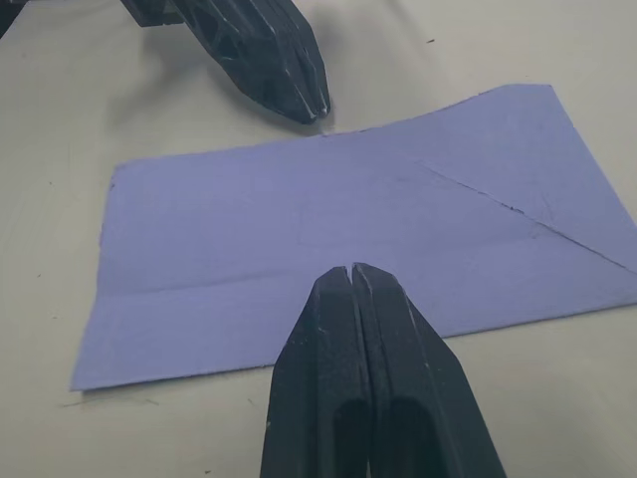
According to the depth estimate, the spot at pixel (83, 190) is fourteen centimetres from the camera.
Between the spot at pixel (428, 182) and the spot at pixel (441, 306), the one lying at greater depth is the spot at pixel (428, 182).
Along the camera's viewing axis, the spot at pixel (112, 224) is thirteen centimetres out.
